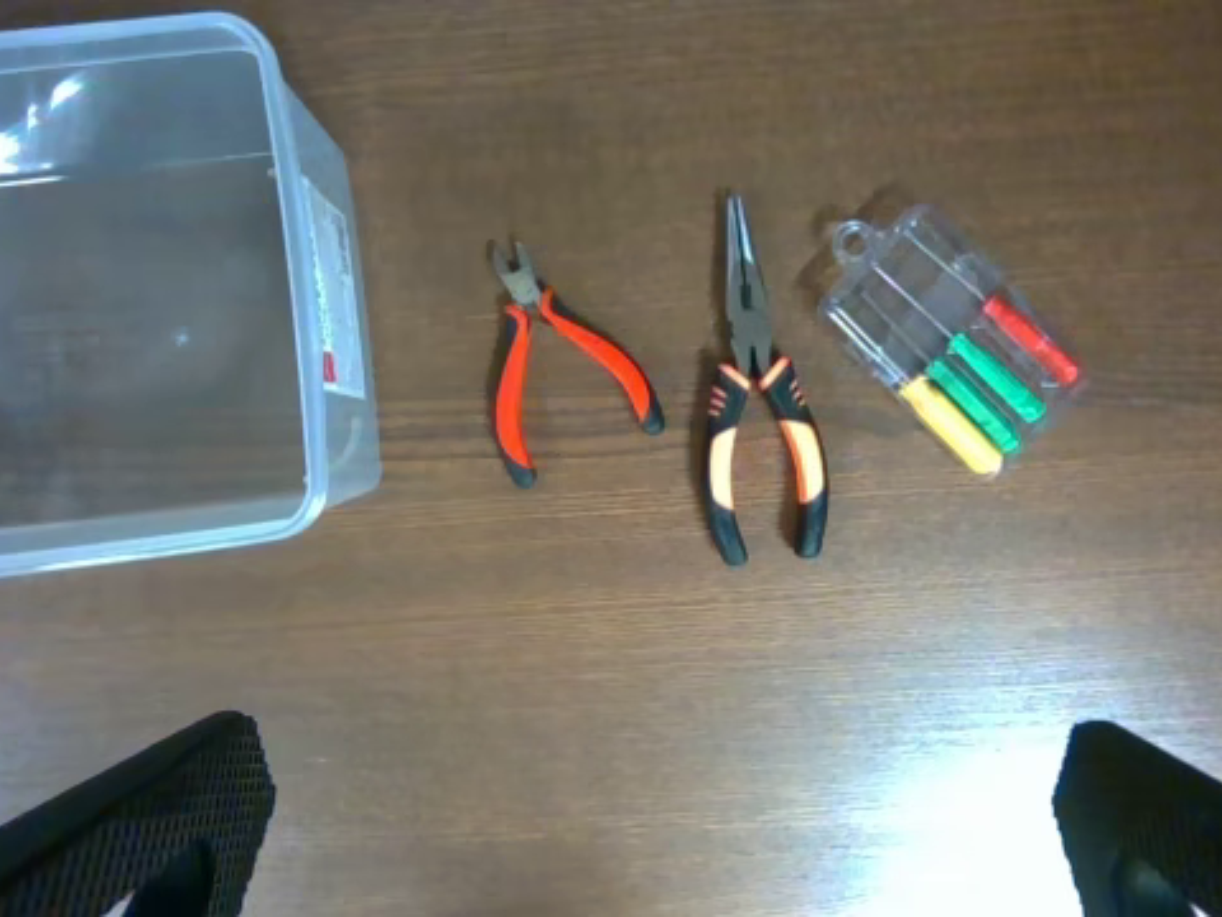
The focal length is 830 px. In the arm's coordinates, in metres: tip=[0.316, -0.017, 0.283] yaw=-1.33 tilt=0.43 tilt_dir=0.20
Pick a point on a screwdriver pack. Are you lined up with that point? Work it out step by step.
Screwdriver pack: at (943, 332)
Spot straight below the gripper: (656, 531)
Gap right in the image ≈ 0.133 m
Gap up in the image ≈ 0.094 m
Image right, in the arm's axes = (cos(yaw), sin(yaw)) = (cos(-1.33), sin(-1.33)) = (0.238, -0.971)
Image up, in the arm's axes = (-sin(yaw), cos(yaw)) = (0.971, 0.238)
Move = gap right · image right + gap up · image up = 0.133 · (0.238, -0.971) + 0.094 · (0.971, 0.238) = (0.123, -0.107) m
Target = tip + move = (0.316, -0.017) + (0.123, -0.107) = (0.439, -0.124) m
Distance to move = √(0.123² + (-0.107)²) = 0.163 m
Lined up (within 0.02 m)? 0.163 ≥ 0.02, so no
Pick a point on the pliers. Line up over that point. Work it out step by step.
Pliers: at (757, 365)
Spot straight below the gripper: (656, 531)
Gap right in the image ≈ 0.047 m
Gap up in the image ≈ 0.077 m
Image right, in the arm's axes = (cos(yaw), sin(yaw)) = (cos(-1.33), sin(-1.33)) = (0.238, -0.971)
Image up, in the arm's axes = (-sin(yaw), cos(yaw)) = (0.971, 0.238)
Move = gap right · image right + gap up · image up = 0.047 · (0.238, -0.971) + 0.077 · (0.971, 0.238) = (0.086, -0.027) m
Target = tip + move = (0.316, -0.017) + (0.086, -0.027) = (0.402, -0.044) m
Distance to move = √(0.086² + (-0.027)²) = 0.090 m
Lined up already (within 0.02 m)? 0.090 ≥ 0.02, so no
